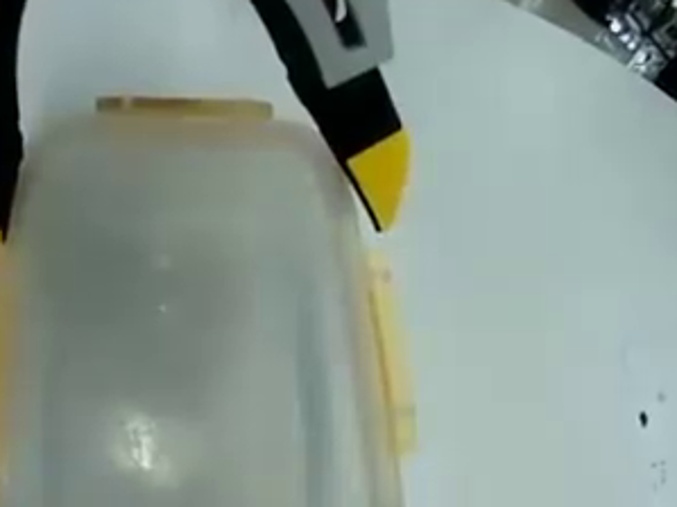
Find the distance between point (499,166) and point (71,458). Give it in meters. ~0.312 meters.
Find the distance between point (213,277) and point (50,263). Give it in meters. ~0.064 meters.
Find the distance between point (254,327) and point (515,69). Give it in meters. ~0.395 meters.
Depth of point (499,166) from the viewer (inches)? ~12.8 inches.
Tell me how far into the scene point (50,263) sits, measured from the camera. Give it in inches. ~6.1 inches.
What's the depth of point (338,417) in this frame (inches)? ~6.6 inches.
